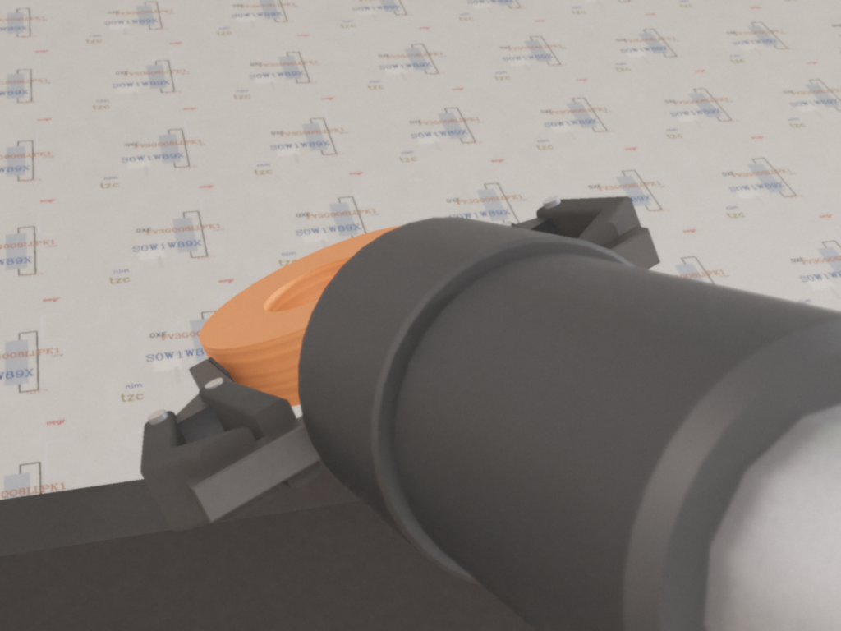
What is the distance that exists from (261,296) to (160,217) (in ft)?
5.862

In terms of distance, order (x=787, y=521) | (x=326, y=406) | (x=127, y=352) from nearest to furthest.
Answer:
(x=787, y=521)
(x=326, y=406)
(x=127, y=352)

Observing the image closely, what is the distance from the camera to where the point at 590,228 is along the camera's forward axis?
0.909ft

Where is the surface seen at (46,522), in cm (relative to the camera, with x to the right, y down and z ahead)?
(-10.2, 5.6, 32.2)

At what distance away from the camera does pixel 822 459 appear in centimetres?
13.2

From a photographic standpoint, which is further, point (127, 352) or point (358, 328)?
point (127, 352)

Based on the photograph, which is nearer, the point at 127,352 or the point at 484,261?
the point at 484,261

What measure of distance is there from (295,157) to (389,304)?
81.20 inches

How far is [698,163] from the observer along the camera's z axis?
7.606 feet

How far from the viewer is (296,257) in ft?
6.586

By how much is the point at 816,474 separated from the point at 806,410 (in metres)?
0.012

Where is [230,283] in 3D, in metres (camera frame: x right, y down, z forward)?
(-0.311, -0.052, 1.943)

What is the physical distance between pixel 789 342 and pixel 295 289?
21.7cm

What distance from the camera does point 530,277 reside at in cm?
19.6

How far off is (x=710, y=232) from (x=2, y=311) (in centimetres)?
121.8

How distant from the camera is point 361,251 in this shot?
0.245 m

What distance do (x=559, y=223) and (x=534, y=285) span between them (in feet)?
0.378

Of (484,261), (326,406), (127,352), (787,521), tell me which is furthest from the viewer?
(127,352)

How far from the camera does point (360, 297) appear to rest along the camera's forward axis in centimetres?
22.8

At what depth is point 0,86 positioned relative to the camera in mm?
2371

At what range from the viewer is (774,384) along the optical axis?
137 millimetres

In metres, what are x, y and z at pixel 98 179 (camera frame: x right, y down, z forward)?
(-0.581, -0.246, 2.146)
